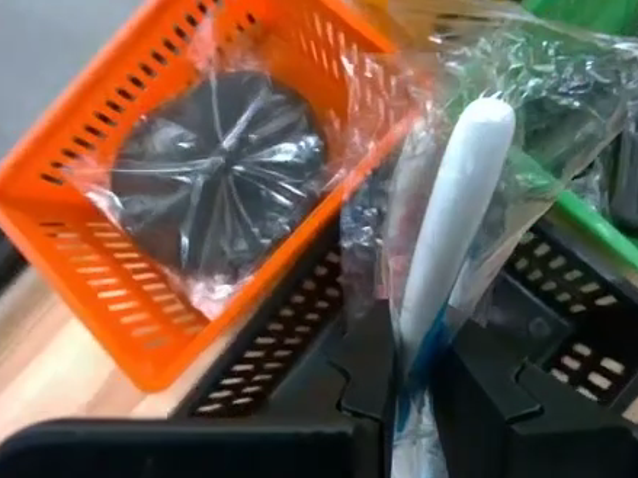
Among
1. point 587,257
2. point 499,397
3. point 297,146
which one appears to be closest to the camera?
point 499,397

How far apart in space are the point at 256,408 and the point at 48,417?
11.4 centimetres

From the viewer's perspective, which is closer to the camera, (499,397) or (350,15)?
(499,397)

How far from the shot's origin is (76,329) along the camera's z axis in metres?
0.250

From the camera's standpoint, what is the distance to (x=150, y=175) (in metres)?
0.203

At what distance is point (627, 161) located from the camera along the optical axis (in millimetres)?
161

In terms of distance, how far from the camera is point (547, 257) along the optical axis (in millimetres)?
163

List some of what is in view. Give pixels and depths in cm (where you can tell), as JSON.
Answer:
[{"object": "handle", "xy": [407, 375]}, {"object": "clear-wrapped white-blue toothbrush", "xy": [459, 201]}, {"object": "orange basket", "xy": [176, 297], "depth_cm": 22.0}]

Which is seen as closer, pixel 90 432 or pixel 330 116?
pixel 90 432

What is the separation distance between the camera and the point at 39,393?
252 mm

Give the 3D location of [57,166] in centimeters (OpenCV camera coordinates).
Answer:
(-10.9, -3.1, 21.0)

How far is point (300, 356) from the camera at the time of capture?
8.41 inches

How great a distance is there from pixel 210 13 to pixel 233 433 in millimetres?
207

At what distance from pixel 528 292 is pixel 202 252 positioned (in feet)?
0.453

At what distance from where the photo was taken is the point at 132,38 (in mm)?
196

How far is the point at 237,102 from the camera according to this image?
0.197 m

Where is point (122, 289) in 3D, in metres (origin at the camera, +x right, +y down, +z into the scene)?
(-0.081, 0.021, 0.206)

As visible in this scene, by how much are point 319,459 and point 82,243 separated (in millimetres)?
205
